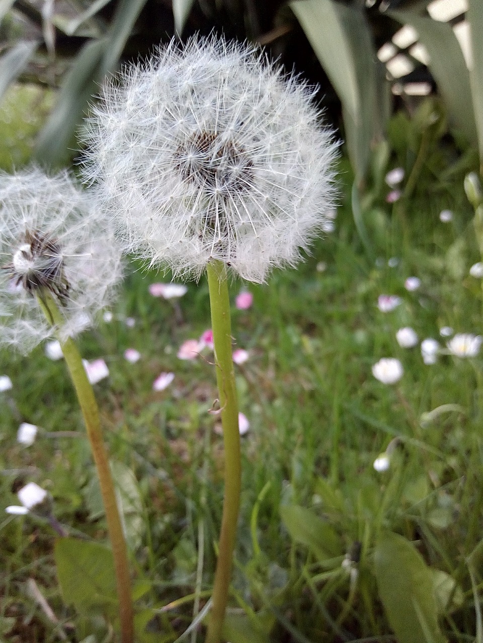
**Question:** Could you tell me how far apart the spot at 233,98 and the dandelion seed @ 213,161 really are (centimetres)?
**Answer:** approximately 1.7 cm

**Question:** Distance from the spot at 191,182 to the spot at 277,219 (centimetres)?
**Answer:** approximately 1.7 cm

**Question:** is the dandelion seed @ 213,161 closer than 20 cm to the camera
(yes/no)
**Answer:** yes

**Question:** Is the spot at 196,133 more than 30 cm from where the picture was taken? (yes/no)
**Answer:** no

